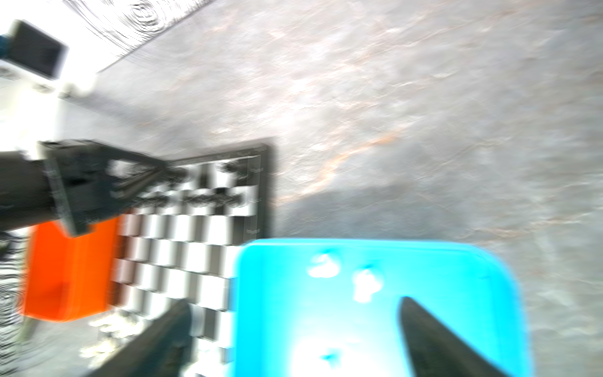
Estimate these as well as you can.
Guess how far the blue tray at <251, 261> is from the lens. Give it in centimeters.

About 19.8 cm from the camera.

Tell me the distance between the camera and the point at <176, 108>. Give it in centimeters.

Roughly 35.0 cm.

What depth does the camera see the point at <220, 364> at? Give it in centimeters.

Its depth is about 21.9 cm.

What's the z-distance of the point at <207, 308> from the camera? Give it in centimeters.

Approximately 23.8 cm.

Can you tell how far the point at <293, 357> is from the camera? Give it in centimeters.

20.0 cm or so.

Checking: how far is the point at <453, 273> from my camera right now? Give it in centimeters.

Somewhere near 15.8 cm.

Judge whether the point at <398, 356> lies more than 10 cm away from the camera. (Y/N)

Y

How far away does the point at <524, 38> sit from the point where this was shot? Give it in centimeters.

Somewhere near 16.3 cm.

